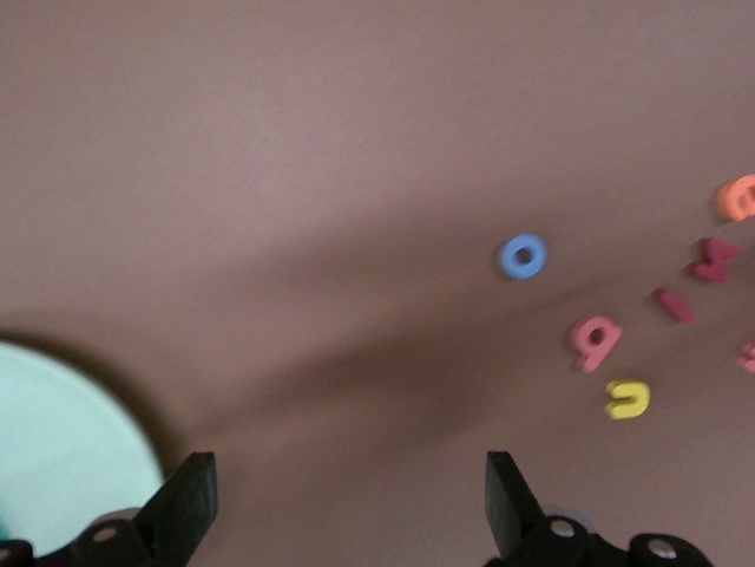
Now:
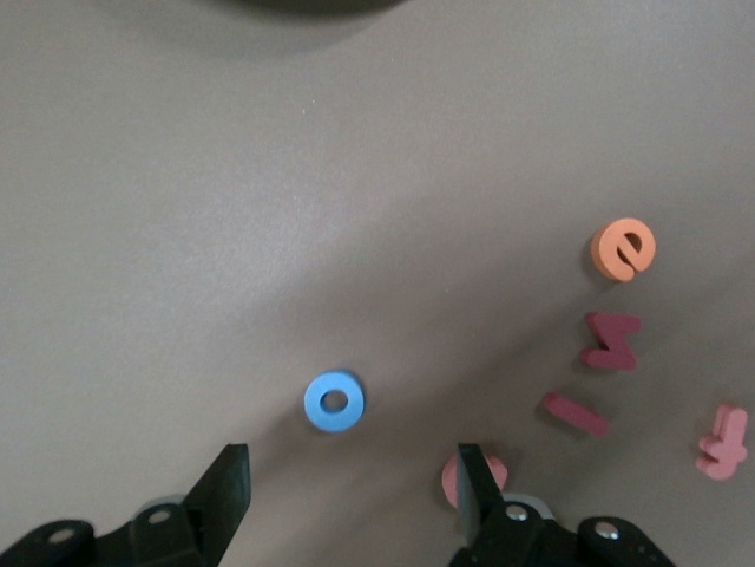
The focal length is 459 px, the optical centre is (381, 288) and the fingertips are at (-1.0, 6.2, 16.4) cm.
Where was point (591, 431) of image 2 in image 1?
[682, 319]
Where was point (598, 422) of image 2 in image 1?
[690, 313]
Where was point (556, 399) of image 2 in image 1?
[663, 293]
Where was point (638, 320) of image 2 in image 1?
[736, 251]
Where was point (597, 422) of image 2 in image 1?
[689, 313]
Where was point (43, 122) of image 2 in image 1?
out of view
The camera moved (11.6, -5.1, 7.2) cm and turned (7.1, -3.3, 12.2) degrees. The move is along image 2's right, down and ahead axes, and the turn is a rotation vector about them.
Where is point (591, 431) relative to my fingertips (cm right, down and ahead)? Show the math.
In image 1: (682, 319)
Lens distortion: small
Without the rotation = (682, 319) rotated by (-7.1, 3.3, -12.2) degrees = (730, 308)
Parallax in x = 730 - 591 = 139 px
Pixels from centre = 730 - 381 = 349 px
Depth = (focal length * move right - pixels from centre * move ahead) / parallax = (459 * 11.6 - 349 * 7.2) / 139 = (5324.4 - 2512.8) / 139 = 2811.6 / 139 = 20.2 cm
Right of the camera ~ 9.4 cm
Down from the camera ~ 6.4 cm
Offset = (right, down, depth) - fingertips = (9.4, 6.4, 20.2) - (-1.0, 6.2, 16.4) = (10.4, 0.2, 3.8) cm
Between the fingers? no
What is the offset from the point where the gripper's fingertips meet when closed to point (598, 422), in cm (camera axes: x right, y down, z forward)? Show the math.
In image 1: (690, 313)
Lens distortion: small
Without the rotation = (690, 313) rotated by (-7.1, 3.3, -12.2) degrees = (736, 300)
Parallax in x = 736 - 598 = 138 px
Pixels from centre = 736 - 381 = 355 px
Depth = (focal length * move right - pixels from centre * move ahead) / parallax = (459 * 11.6 - 355 * 7.2) / 138 = (5324.4 - 2556) / 138 = 2768.4 / 138 = 20.1 cm
Right of the camera ~ 9.6 cm
Down from the camera ~ 5.9 cm
Offset = (right, down, depth) - fingertips = (9.6, 5.9, 20.1) - (-1.0, 6.2, 16.4) = (10.6, -0.3, 3.7) cm
Between the fingers? no
